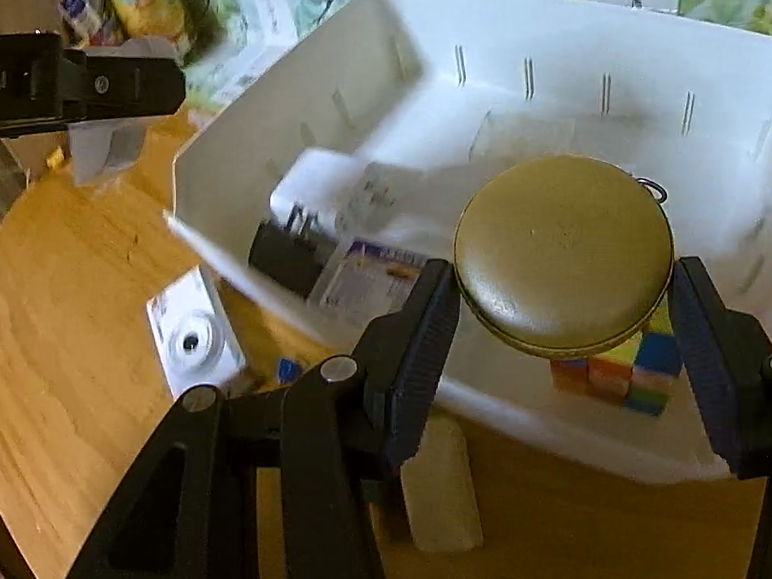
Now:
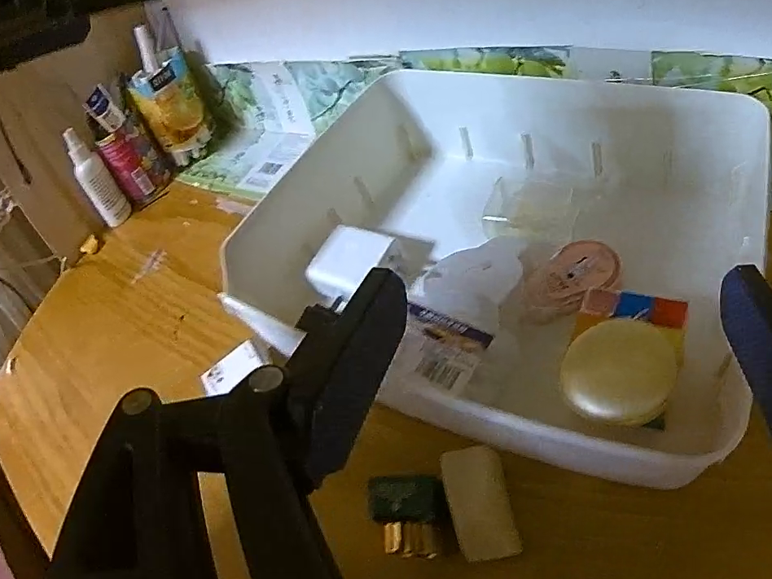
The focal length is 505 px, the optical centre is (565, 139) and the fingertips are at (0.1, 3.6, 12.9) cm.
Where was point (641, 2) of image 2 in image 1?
out of view
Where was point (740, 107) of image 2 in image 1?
out of view
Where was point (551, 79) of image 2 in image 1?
out of view
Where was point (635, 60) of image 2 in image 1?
out of view
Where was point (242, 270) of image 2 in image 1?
[194, 189]
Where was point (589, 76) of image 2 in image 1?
[606, 0]
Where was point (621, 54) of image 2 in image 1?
out of view
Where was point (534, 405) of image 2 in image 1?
[509, 374]
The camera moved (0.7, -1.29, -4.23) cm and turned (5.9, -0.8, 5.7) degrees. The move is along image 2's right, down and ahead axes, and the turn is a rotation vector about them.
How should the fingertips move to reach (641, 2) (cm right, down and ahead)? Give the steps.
In image 1: out of view, so can't triangulate
Depth by eye ≈ 33.1 cm
Right of the camera ≈ 5.1 cm
Down from the camera ≈ -9.2 cm
From the fingertips = (right, down, depth) - fingertips = (5.1, -9.2, 33.1) - (0.1, 3.6, 12.9) = (5.0, -12.8, 20.2) cm
If I closed now, would that point be between the fingertips? no
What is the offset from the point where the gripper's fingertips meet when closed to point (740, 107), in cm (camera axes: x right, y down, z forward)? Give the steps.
In image 1: out of view, so can't triangulate
Depth by eye ≈ 32.1 cm
Right of the camera ≈ 11.6 cm
Down from the camera ≈ -2.1 cm
From the fingertips = (right, down, depth) - fingertips = (11.6, -2.1, 32.1) - (0.1, 3.6, 12.9) = (11.5, -5.7, 19.2) cm
If I closed now, would that point be between the fingertips? no
